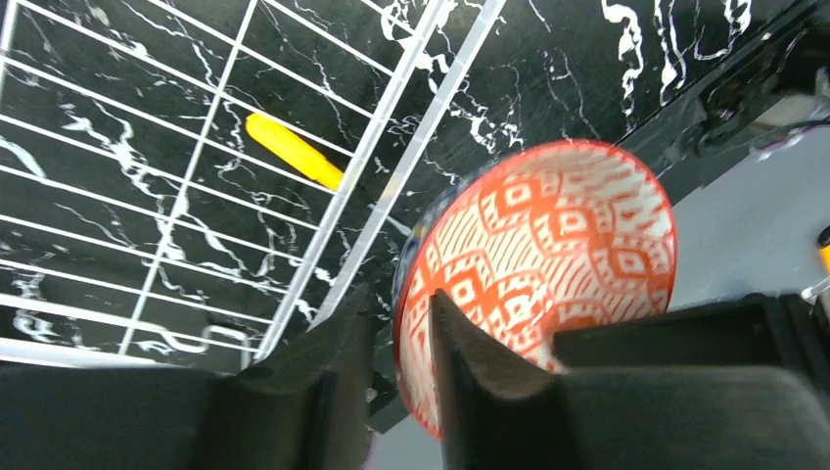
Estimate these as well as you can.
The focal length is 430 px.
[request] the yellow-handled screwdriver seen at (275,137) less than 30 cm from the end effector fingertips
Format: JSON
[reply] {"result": true}
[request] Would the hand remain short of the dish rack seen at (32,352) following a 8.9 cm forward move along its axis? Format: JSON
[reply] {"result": false}
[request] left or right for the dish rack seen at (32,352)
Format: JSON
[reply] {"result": "left"}
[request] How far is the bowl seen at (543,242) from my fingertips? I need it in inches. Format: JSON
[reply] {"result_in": 2.9}
